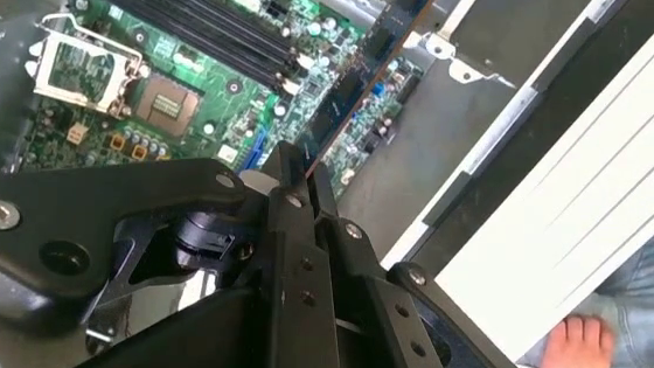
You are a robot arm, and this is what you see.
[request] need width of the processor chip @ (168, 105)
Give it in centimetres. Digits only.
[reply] 4.0
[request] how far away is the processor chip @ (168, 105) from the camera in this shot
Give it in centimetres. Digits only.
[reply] 35.4
